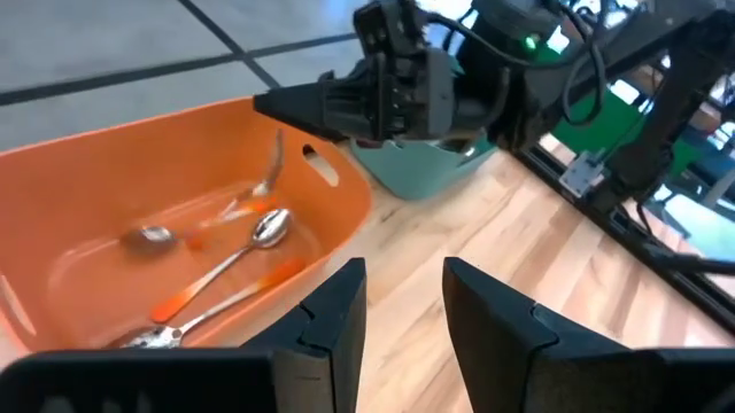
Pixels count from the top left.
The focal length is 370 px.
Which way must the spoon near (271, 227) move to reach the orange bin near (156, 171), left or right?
left
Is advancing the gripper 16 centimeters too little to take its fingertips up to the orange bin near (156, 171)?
yes
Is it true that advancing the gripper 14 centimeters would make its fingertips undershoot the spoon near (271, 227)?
yes
